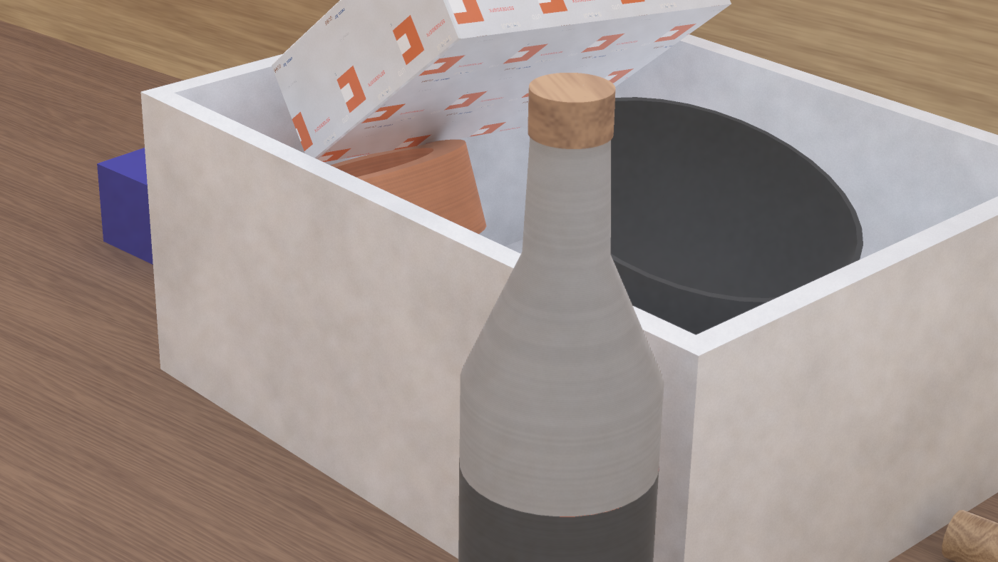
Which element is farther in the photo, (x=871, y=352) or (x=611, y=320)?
(x=871, y=352)

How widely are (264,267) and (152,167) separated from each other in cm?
10.3

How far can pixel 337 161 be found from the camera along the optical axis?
43.74 inches

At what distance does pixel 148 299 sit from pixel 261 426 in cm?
18.4

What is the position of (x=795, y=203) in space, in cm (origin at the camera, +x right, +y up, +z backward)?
(14.7, 3.8, -93.5)

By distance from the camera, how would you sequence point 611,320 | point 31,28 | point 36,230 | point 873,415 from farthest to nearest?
point 31,28, point 36,230, point 873,415, point 611,320

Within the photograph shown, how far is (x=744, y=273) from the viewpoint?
0.931 meters

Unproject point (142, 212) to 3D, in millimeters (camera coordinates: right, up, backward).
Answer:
(-228, 44, -1201)

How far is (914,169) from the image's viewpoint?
3.300 feet

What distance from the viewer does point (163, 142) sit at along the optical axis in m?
1.010

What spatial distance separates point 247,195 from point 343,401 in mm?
117

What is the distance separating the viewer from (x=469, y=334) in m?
0.859

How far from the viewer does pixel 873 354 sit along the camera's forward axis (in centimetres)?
84.6

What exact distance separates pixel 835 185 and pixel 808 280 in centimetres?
5.1

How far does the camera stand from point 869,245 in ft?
3.425

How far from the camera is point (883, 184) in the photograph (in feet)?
3.360

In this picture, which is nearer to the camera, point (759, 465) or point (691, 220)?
point (759, 465)
